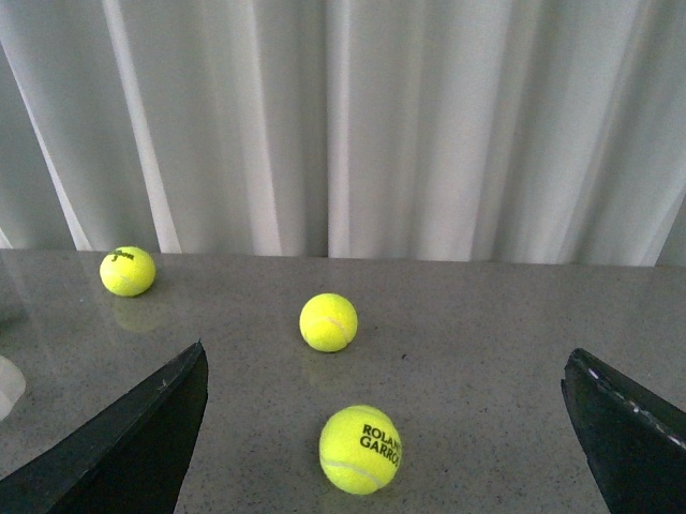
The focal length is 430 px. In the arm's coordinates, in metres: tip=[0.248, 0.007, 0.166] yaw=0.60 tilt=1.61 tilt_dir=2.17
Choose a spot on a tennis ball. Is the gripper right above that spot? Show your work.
Tennis ball: pixel (360, 449)
Going straight down, the gripper lands: below the image
Error right in the image: about -0.001 m
Error up in the image: about 0.142 m
Image right, in the arm's axes = (cos(yaw), sin(yaw)) = (cos(0.60), sin(0.60)) = (0.825, 0.565)
Image up, in the arm's axes = (-sin(yaw), cos(yaw)) = (-0.565, 0.825)
Move = error right * image right + error up * image up = -0.001 * (0.825, 0.565) + 0.142 * (-0.565, 0.825) = (-0.081, 0.117) m
Goal = tip + move = (0.248, 0.007) + (-0.081, 0.117) = (0.167, 0.124) m
Length of the move = sqrt((-0.081)^2 + 0.117^2) = 0.142 m
Lined up (within 0.02 m)? 0.142 >= 0.02, so no
